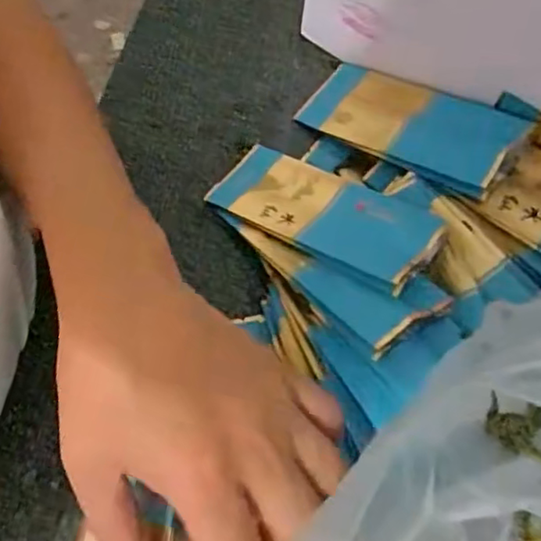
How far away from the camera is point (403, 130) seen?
379 millimetres

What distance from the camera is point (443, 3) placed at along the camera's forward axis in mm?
334

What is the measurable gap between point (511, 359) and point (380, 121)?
19.5cm

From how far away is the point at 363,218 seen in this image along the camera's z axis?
1.131 ft

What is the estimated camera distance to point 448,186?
13.90 inches

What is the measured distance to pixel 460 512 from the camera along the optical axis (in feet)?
0.667

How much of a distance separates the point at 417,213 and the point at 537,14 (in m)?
0.112

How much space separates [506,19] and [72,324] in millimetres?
259

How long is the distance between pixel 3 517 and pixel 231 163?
235 mm

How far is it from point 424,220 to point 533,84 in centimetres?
9.3

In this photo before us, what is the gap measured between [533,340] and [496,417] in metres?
0.036

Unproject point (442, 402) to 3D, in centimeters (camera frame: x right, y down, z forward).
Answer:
(5.6, 4.3, 22.7)

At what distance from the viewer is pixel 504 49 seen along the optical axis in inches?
13.16

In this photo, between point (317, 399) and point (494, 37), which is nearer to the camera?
point (317, 399)

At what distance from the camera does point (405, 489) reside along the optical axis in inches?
8.23

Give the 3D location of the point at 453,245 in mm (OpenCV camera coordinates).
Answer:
(92, -15, 337)

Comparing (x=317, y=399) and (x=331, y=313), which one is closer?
(x=317, y=399)

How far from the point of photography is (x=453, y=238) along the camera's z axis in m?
0.337

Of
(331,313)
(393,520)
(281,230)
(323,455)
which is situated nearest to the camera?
(393,520)

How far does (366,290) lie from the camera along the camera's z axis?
31.9 cm

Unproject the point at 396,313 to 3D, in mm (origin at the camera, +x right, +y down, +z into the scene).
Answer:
(58, 19, 311)

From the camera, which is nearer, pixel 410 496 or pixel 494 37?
pixel 410 496

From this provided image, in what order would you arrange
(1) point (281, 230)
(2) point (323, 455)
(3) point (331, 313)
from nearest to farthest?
1. (2) point (323, 455)
2. (3) point (331, 313)
3. (1) point (281, 230)
